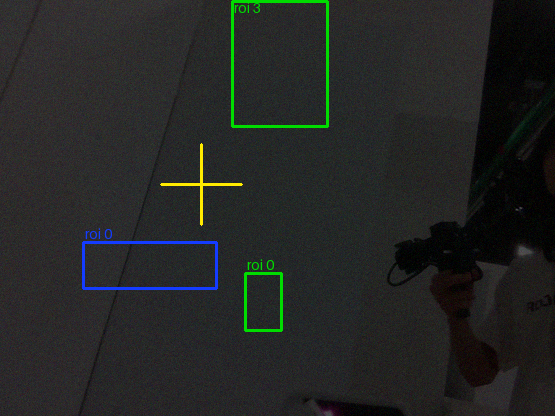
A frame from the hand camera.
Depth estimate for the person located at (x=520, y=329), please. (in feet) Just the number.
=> 3.5
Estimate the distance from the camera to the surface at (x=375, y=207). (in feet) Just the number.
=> 2.9
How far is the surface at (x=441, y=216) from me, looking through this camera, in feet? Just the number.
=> 6.0
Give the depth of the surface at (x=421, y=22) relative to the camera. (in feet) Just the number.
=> 6.9
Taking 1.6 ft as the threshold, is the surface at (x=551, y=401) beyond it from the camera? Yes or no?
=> yes
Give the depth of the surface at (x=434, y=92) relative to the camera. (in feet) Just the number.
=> 6.5
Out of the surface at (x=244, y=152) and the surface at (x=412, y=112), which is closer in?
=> surface at (x=244, y=152)
